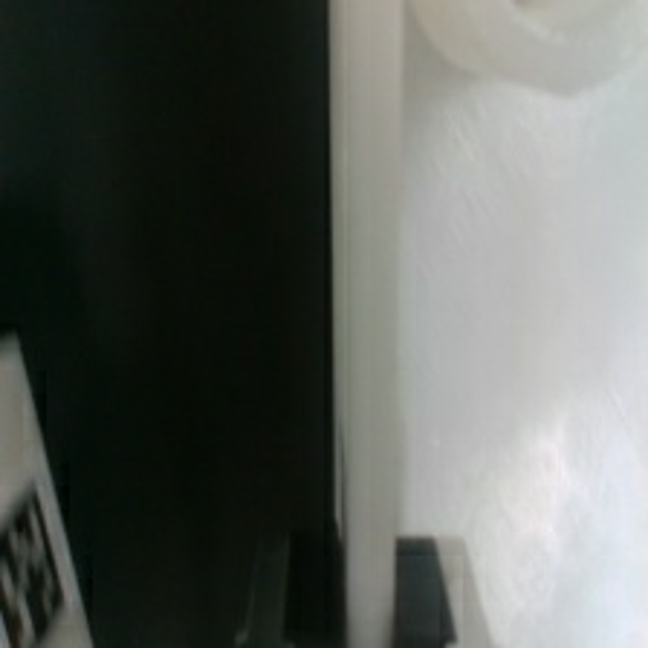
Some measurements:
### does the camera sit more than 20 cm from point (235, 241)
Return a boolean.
false

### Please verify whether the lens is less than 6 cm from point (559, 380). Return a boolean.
false

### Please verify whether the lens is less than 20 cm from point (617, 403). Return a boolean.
true

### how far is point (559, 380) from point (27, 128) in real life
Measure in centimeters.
14

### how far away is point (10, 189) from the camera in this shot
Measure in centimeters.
11

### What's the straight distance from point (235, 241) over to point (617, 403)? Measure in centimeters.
11

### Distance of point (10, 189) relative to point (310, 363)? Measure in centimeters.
8

